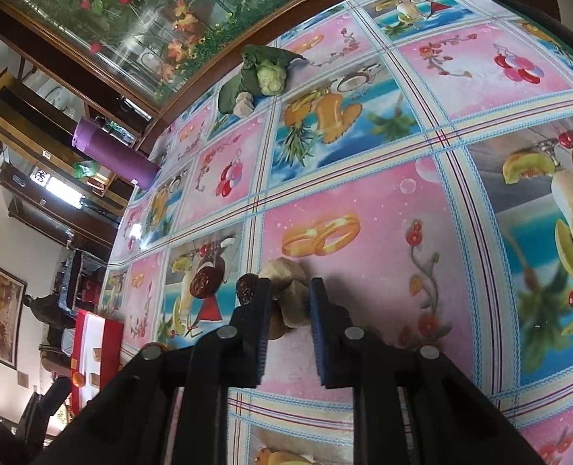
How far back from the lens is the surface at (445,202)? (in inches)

4.1 inches from the camera.

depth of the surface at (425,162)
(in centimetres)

I'd estimate 12.0 centimetres.

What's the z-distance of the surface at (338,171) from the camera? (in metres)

0.157 metres from the camera.

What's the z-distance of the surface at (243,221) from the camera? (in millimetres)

Its depth is about 197 millimetres.

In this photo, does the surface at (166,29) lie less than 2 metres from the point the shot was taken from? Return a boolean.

true

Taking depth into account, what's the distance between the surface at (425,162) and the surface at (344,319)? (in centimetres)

roughly 9.7 centimetres

